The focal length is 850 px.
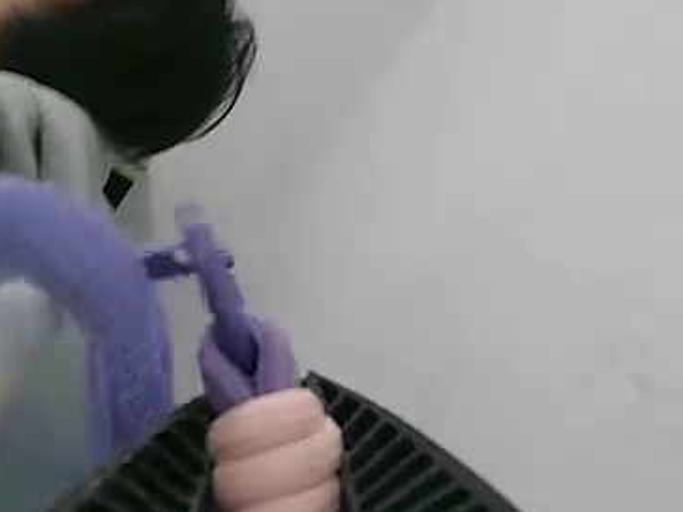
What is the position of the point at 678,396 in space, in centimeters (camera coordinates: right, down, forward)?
(24.7, 10.3, 62.6)

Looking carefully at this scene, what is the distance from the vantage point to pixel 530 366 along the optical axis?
29.29 inches

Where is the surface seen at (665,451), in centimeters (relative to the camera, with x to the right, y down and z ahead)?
(23.3, 14.1, 61.5)

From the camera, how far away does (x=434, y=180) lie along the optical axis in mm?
962

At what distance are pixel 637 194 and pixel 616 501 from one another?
26.0 centimetres

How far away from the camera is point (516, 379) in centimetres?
74.9

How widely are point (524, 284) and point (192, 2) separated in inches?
15.33

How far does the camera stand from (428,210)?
0.957m

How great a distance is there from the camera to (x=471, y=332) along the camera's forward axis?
32.22 inches

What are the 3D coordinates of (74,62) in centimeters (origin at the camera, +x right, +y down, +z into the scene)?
(-19.3, -14.0, 61.3)

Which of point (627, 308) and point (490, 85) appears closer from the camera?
point (627, 308)

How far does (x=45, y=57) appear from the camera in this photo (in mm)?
607

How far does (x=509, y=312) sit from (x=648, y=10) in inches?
13.24

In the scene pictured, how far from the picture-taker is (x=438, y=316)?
0.867 metres

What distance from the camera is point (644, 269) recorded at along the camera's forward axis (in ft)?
2.274

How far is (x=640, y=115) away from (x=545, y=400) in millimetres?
275

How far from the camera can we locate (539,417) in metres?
0.714

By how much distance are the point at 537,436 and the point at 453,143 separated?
38.5cm

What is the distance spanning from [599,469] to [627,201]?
232 mm
